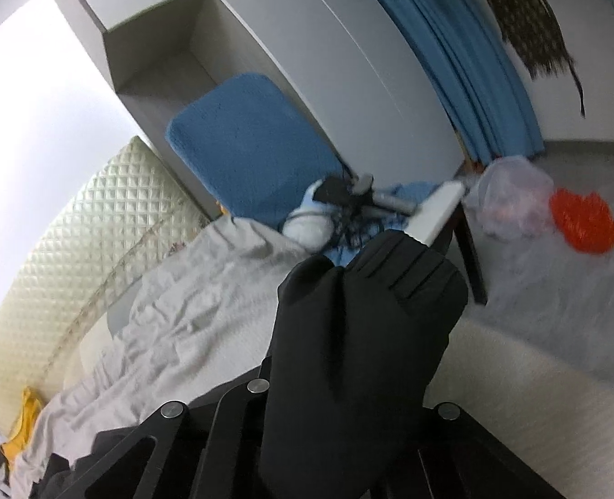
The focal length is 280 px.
<question>the depth at the spot at pixel (219, 88)? Tell me briefly.</question>
<answer>64.9 centimetres from the camera.</answer>
<question>closest to cam between the spot at pixel (284, 108) and the spot at pixel (426, 218)? Tell me briefly.</question>
<answer>Going with the spot at pixel (426, 218).</answer>
<question>Work out how far the spot at pixel (249, 350) is from the camera's viewpoint. Answer in a sentence.</question>
<answer>It's roughly 28.1 centimetres from the lens.</answer>
<question>Distance from camera: which is greater, the spot at pixel (371, 428) or the spot at pixel (446, 124)? Tell me briefly.</question>
<answer>The spot at pixel (446, 124), I'd say.</answer>
<question>Need depth of the spot at pixel (216, 232) from the camera. Answer in a sentence.</question>
<answer>The depth is 67.5 centimetres.</answer>
<question>how far is it the spot at pixel (249, 350) to the spot at pixel (371, 428)
Tell me briefly.</question>
<answer>Roughly 24.4 centimetres in a straight line.</answer>
